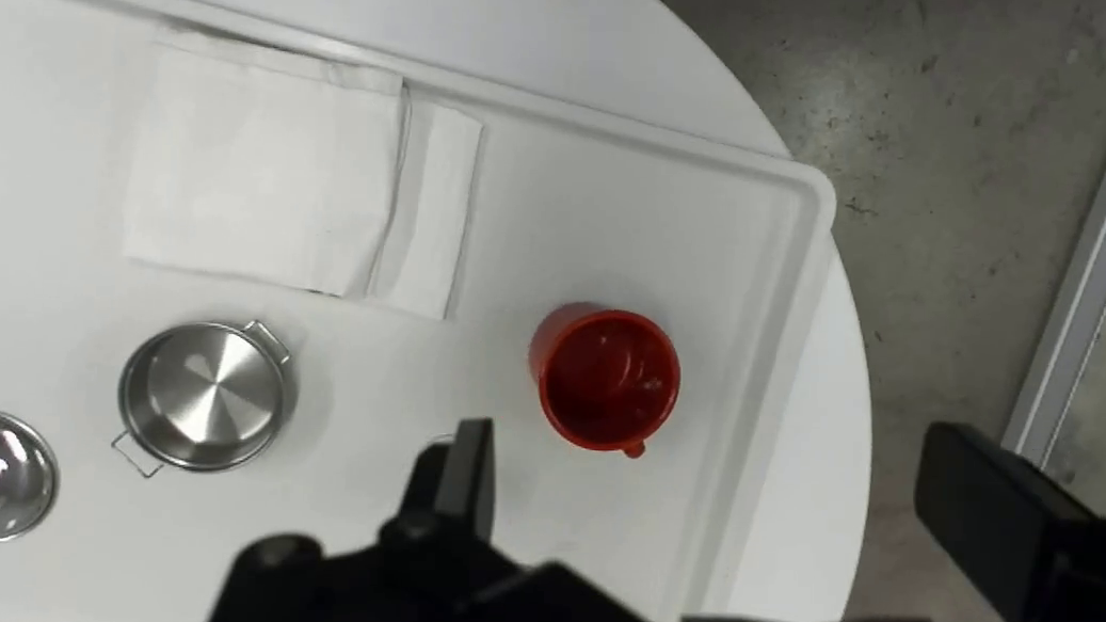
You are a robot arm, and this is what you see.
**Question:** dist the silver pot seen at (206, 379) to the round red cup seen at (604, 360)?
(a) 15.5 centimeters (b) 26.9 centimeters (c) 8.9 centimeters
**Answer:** b

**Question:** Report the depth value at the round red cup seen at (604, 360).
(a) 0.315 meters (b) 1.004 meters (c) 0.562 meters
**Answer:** c

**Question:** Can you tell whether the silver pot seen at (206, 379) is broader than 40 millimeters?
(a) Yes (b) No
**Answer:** a

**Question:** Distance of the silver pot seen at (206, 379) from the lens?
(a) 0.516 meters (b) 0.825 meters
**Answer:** a

